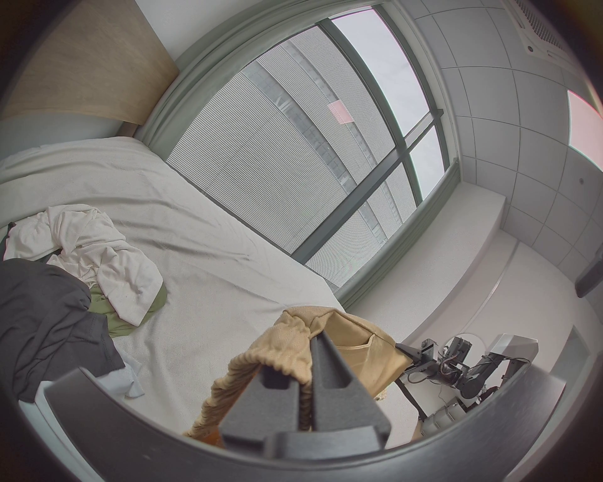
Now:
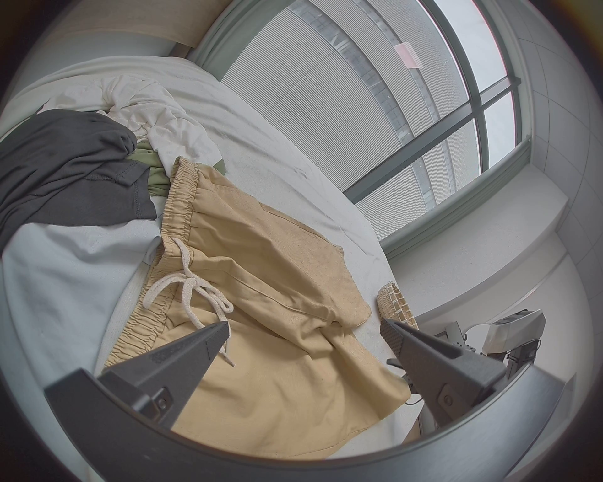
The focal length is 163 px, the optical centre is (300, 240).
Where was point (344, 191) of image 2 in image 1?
[295, 251]
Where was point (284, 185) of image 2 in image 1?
[224, 284]
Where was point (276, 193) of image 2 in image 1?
[216, 297]
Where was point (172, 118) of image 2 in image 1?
[114, 255]
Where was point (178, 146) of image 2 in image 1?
[123, 284]
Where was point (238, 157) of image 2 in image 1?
[178, 269]
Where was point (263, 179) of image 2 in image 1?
[203, 286]
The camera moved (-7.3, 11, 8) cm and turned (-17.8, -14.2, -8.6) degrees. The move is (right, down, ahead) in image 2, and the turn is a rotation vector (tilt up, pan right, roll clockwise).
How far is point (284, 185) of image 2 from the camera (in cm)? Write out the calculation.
In image 1: (224, 284)
Lens distortion: too large to triangulate
Depth by eye ≈ 45.6 cm
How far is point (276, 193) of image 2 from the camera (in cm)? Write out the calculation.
In image 1: (216, 297)
Lens distortion: too large to triangulate
Depth by eye ≈ 40.2 cm
